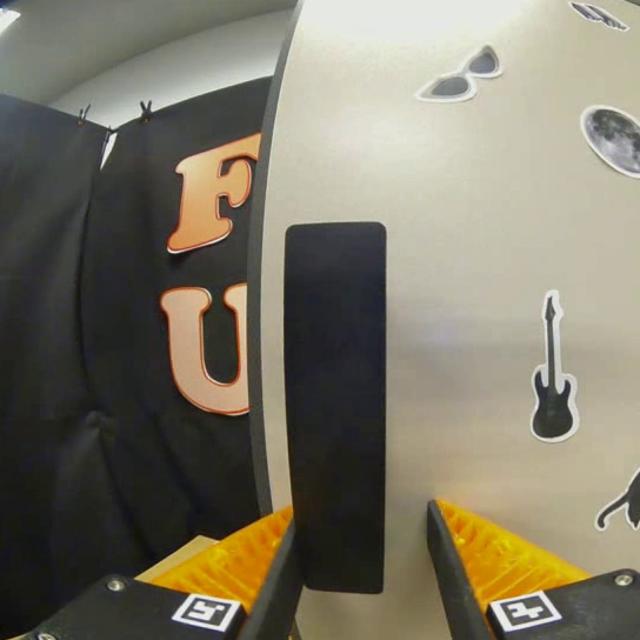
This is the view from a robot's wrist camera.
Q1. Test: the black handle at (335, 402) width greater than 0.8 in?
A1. yes

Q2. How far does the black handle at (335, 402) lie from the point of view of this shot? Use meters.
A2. 0.123 m

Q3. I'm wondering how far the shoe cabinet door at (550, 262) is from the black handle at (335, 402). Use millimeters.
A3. 102 mm

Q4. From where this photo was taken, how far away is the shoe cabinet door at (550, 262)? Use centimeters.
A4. 13.8 cm

